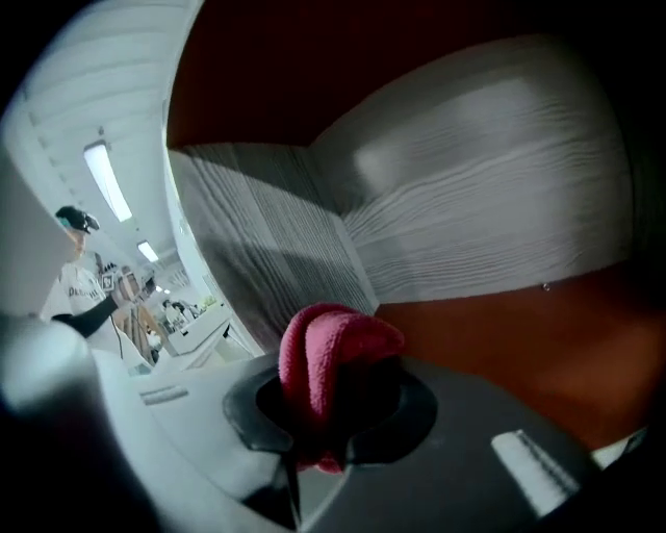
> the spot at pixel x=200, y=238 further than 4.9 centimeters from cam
Yes
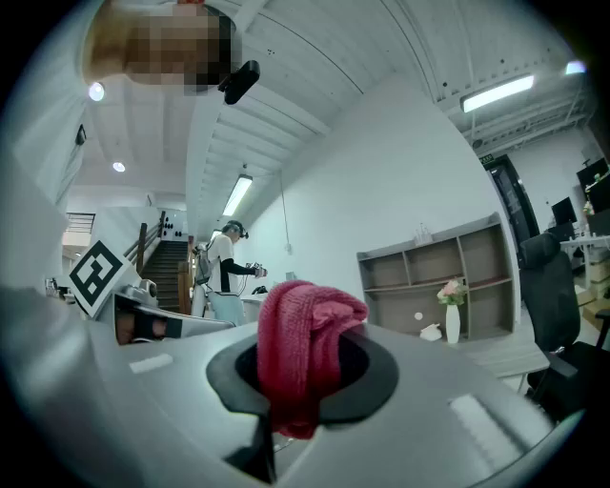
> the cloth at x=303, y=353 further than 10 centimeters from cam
No
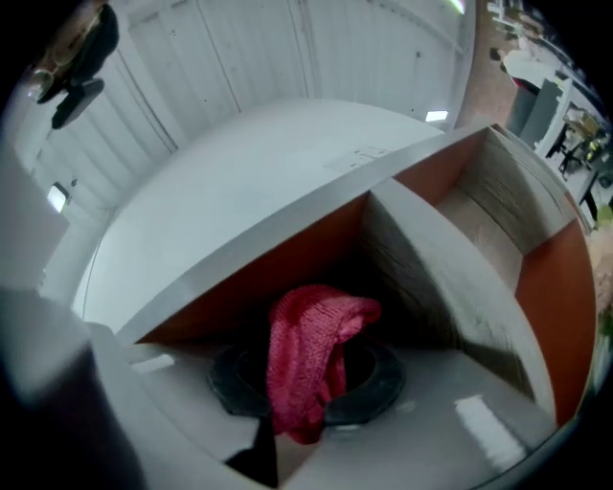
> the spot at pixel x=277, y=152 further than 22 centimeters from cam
Yes
